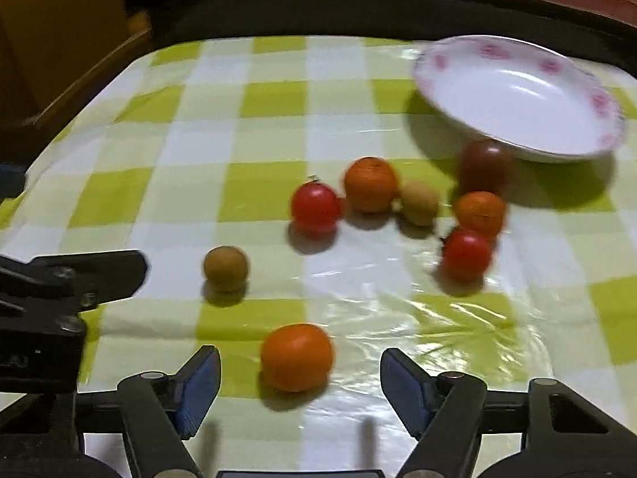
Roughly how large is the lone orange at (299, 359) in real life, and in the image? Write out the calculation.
Physical size ≈ 3.2 cm
Opposite edges: (260, 359), (334, 359)
Size in the image = 334 − 260 = 74 px
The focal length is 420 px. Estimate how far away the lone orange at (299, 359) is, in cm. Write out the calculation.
Distance from the camera = focal length × physical size / size in the image = 420 × 3.2 / 74 = 18.2 cm
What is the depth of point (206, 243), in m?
0.242
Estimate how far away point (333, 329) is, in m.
0.205
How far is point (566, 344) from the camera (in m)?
0.185
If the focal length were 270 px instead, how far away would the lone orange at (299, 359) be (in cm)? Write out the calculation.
Distance from the camera = focal length × physical size / size in the image = 270 × 3.2 / 74 = 11.7 cm
